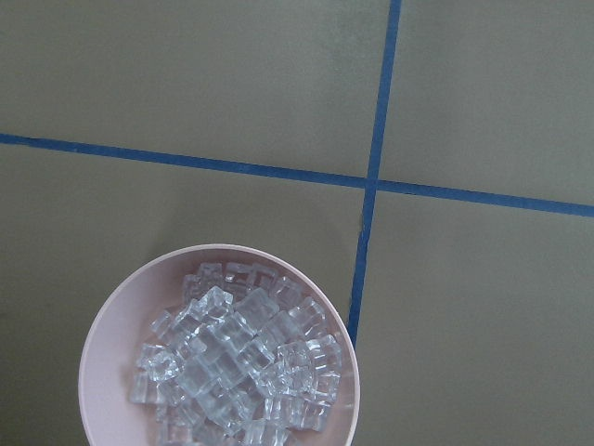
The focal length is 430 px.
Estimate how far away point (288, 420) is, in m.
0.34
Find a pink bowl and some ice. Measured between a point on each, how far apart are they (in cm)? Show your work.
Pink bowl: at (114, 422), depth ≈ 33.2 cm
Ice: at (285, 292), depth ≈ 34.5 cm
Difference across the image ≈ 16.5 cm
Depth difference = 34.5 - 33.2 = 1.3 cm
Straight-line distance = sqrt(difference across the image^2 + depth difference^2) = sqrt(16.5^2 + 1.3^2) = 16.6 cm
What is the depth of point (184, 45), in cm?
42.0
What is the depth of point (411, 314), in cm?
39.0
